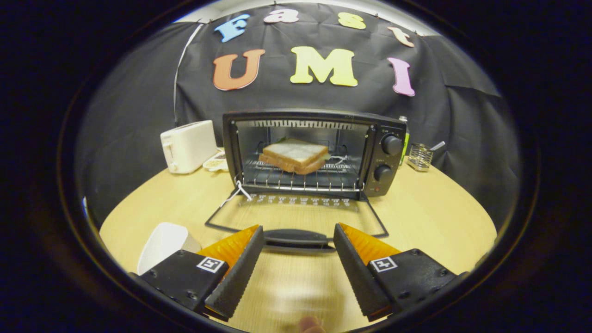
how long is the sandwich
Use mm.
124 mm

If you measured straight from the sandwich at [294, 156] to the toaster oven at [314, 152] with a ruler, what would you get (mm)?
39 mm

Can you tell how far the toaster oven is from the camera (mm)?
277 mm

